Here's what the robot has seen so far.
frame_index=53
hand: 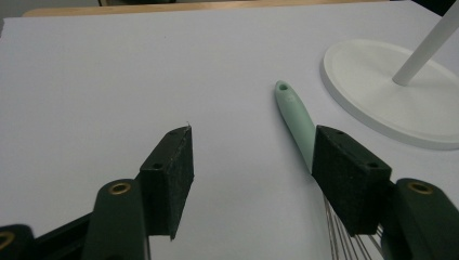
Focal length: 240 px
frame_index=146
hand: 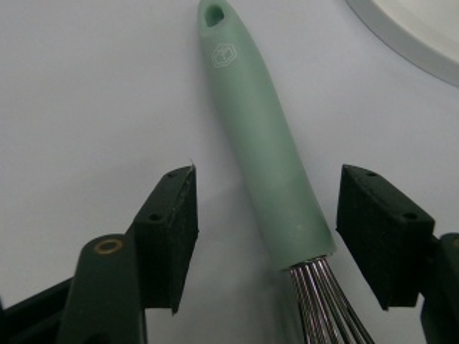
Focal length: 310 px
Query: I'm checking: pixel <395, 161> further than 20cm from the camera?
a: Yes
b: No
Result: b
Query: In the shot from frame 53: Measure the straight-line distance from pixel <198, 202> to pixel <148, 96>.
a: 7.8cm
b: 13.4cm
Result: b
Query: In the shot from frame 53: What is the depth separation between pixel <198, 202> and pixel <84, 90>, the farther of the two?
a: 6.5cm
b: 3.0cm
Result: a
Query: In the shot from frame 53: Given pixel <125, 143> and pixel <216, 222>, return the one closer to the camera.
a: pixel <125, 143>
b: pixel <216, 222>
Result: b
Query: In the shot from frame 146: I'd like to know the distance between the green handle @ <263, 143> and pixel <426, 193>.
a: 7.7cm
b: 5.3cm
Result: a
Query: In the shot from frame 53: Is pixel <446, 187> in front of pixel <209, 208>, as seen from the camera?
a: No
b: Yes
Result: a
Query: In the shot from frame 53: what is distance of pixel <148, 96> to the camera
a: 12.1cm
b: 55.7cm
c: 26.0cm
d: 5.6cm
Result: c
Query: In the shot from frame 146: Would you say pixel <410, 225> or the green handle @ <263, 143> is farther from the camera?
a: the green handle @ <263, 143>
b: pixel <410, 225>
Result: a
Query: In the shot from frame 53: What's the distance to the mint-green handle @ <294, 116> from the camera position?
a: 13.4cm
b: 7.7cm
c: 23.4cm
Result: c
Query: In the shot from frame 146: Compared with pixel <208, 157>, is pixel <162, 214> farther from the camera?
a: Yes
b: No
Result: b
